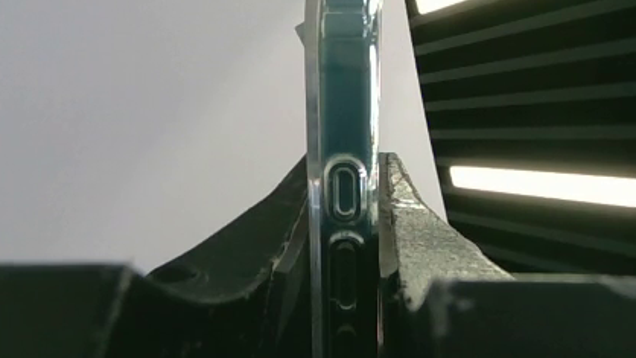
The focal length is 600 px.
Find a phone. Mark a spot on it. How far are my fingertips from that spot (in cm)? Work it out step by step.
Where the fingertips would meet: at (355, 161), depth: about 14.9 cm
Phone: at (343, 2), depth: about 9.3 cm
Ahead = object depth - fingertip depth = 9.3 - 14.9 = -5.6 cm
Right of the fingertips: about 0.0 cm
Down from the fingertips: about -3.1 cm
Distance = sqrt(ahead^2 + right^2 + down^2) = sqrt((-5.6)^2 + 0.0^2 + (-3.1)^2) = 6.4 cm
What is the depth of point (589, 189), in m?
2.428
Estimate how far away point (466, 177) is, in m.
3.102
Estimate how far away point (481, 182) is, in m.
3.001
